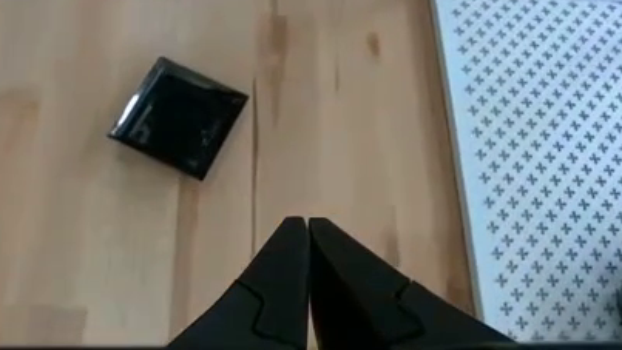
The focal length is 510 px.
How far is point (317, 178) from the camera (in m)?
0.31
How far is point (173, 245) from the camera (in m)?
0.28
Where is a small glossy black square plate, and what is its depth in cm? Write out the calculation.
Position in the image: (182, 110)
Opposite edges: (135, 95), (224, 138)
Size in the image = √((224 - 135)² + (138 - 95)²) = 99 px
Physical size ≈ 6.0 cm
Depth = focal length × physical size / size in the image = 510 × 6.0 / 99 = 30.9 cm
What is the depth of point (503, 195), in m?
0.31
